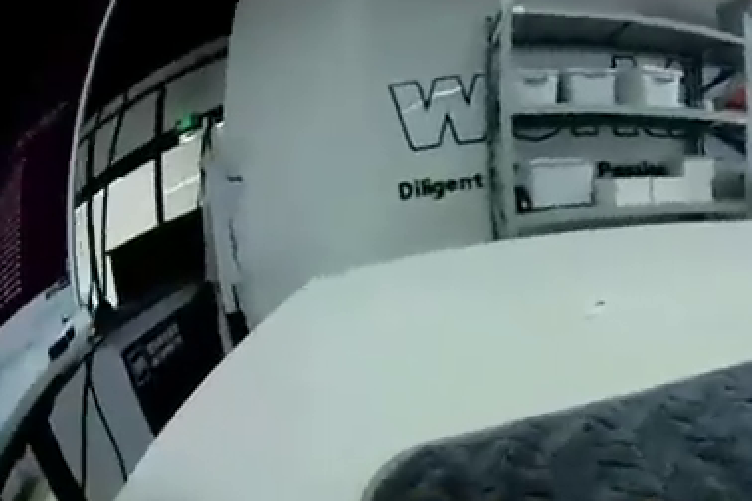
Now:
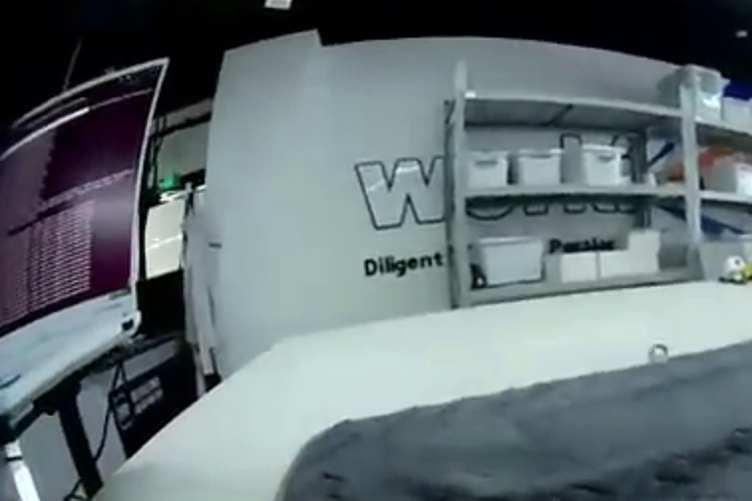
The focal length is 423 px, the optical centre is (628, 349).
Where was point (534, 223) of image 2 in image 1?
[582, 145]
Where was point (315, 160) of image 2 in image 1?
[345, 82]
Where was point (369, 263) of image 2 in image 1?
[403, 186]
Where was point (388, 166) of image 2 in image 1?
[425, 85]
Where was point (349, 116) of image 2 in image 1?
[382, 36]
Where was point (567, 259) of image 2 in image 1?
[620, 183]
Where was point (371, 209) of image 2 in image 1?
[406, 130]
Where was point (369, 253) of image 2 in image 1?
[403, 176]
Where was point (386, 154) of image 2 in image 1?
[423, 73]
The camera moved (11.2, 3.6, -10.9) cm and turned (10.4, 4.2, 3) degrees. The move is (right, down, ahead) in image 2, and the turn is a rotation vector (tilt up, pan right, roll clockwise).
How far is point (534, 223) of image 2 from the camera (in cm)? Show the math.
Match in image 1: (582, 145)
Lens distortion: too large to triangulate
Estimated depth ≈ 279.2 cm
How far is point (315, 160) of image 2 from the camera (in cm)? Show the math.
Match in image 1: (345, 82)
Lens distortion: too large to triangulate
Estimated depth ≈ 189.9 cm
